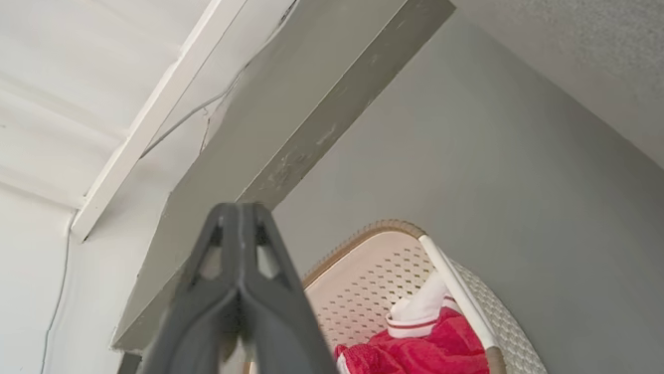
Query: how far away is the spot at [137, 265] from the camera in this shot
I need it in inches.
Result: 39.0
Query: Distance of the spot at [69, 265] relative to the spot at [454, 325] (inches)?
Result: 29.7
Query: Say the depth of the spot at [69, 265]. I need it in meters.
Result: 0.891
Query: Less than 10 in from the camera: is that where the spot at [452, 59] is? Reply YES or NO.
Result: NO
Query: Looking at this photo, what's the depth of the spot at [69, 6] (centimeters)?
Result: 82.5
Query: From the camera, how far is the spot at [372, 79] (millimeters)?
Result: 727
